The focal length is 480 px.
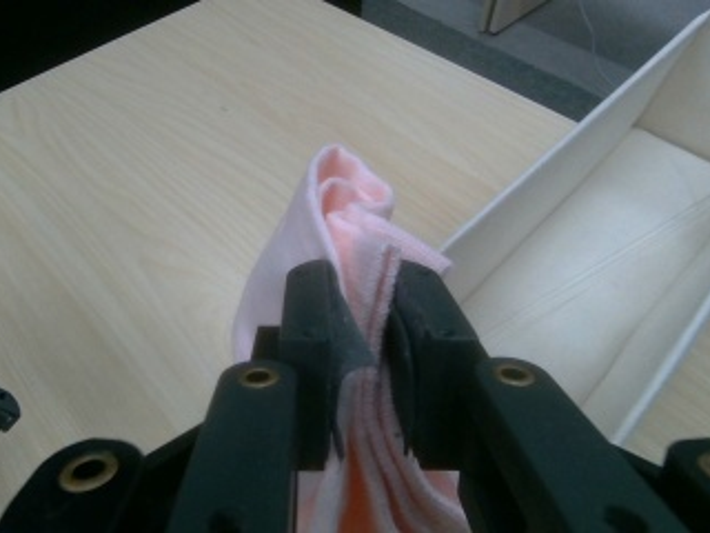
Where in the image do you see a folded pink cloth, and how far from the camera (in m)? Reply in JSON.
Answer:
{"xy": [333, 238], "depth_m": 0.108}

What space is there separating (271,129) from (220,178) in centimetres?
7.1

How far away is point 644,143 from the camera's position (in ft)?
1.296

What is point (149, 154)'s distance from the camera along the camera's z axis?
40.6 cm

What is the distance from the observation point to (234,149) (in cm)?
41.0

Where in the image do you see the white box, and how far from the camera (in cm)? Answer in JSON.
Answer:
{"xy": [664, 167], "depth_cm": 38.0}

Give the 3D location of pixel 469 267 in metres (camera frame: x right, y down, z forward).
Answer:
(0.063, 0.001, 0.275)

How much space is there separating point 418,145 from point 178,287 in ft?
0.753

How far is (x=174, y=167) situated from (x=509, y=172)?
277 millimetres

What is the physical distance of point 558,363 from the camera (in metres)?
0.294

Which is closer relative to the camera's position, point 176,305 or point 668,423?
point 668,423

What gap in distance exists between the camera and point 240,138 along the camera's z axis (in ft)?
1.374

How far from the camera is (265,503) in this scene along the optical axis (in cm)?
4.7

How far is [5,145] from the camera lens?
40.8cm

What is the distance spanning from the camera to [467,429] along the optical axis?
7.6cm

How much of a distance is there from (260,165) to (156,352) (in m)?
0.178

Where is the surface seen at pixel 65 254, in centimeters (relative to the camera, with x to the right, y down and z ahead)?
(-21.7, -0.9, 34.3)

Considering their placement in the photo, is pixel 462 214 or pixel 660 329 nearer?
pixel 660 329

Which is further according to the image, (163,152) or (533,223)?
(163,152)
